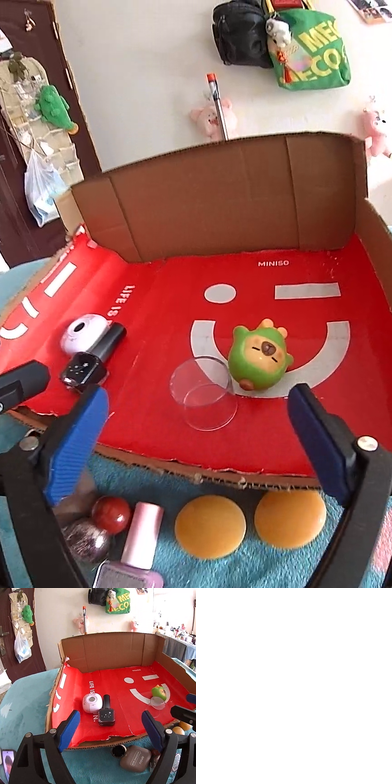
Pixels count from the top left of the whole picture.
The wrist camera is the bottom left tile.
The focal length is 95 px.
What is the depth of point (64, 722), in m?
0.084
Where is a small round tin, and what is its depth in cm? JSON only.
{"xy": [119, 750], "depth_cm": 12.9}
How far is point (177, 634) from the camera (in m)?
1.206
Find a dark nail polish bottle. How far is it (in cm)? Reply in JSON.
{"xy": [106, 712], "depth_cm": 19.1}
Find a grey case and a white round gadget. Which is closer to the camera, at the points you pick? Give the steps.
Grey case: pixel (136, 758), depth ≈ 12.3 cm
White round gadget: pixel (92, 702), depth ≈ 20.3 cm
Depths: 12.3 < 20.3
Closer: grey case
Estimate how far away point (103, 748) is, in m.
0.152
